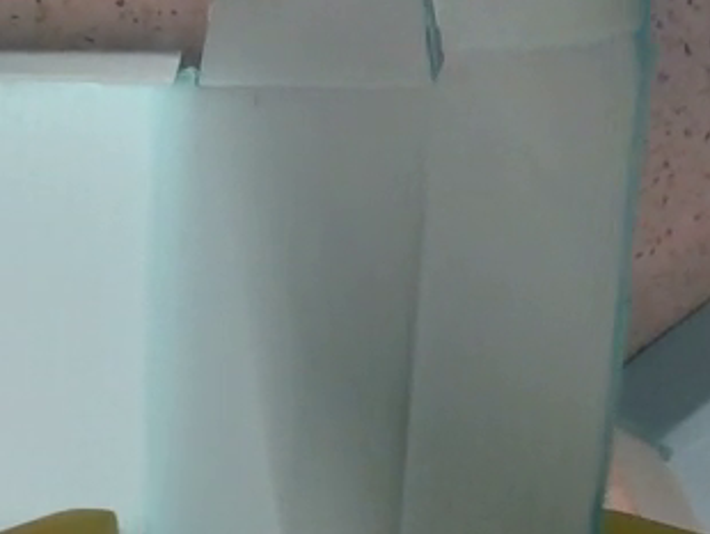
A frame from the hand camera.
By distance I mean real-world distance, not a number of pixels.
the spot at column 326, row 79–the spot at column 656, row 292 distance: 18.7 cm
the spot at column 699, row 95–the spot at column 365, row 76 distance: 19.2 cm
the spot at column 122, row 79–the spot at column 156, row 131 distance: 3.9 cm
the spot at column 656, row 292 vs the spot at column 62, row 418 nearer camera: the spot at column 62, row 418
viewer distance to the spot at column 365, row 76: 11.8 cm
the spot at column 326, row 79 z-depth: 13.0 cm
